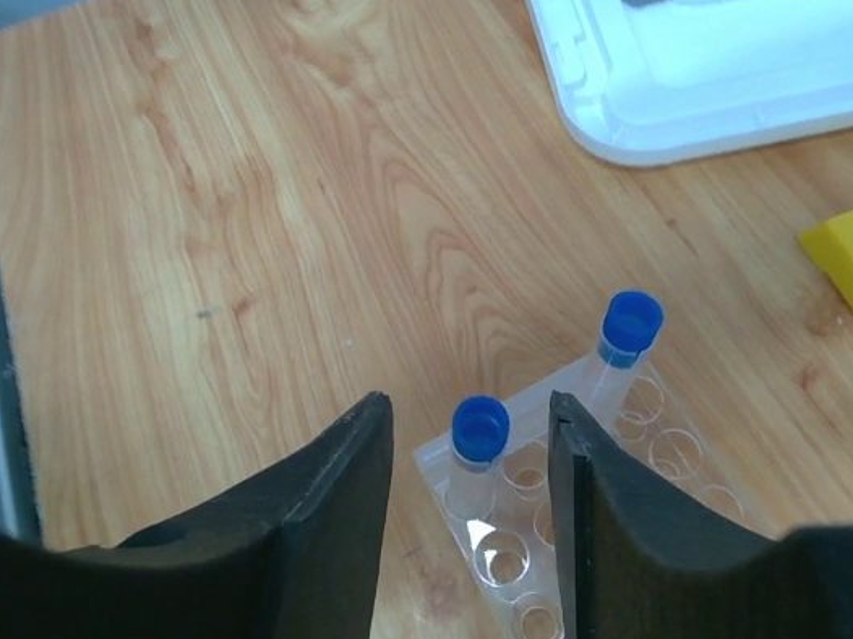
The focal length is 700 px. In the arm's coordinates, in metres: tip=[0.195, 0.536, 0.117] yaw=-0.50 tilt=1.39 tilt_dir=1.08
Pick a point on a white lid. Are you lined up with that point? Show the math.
White lid: pixel (730, 41)
Spot straight below the gripper: (471, 416)
Gap right in the picture ≈ 0.103 m
Gap up in the picture ≈ 0.201 m
Picture right, in the arm's axes = (cos(yaw), sin(yaw)) = (cos(-0.50), sin(-0.50)) = (0.878, -0.479)
Picture up, in the arm's axes = (-sin(yaw), cos(yaw)) = (0.479, 0.878)
Move = gap right × picture right + gap up × picture up = 0.103 × (0.878, -0.479) + 0.201 × (0.479, 0.878) = (0.187, 0.127) m
Goal = tip + move = (0.195, 0.536) + (0.187, 0.127) = (0.382, 0.663) m
Length of the move = √(0.187² + 0.127²) = 0.226 m
Lined up (within 0.02 m)? 0.226 ≥ 0.02, so no
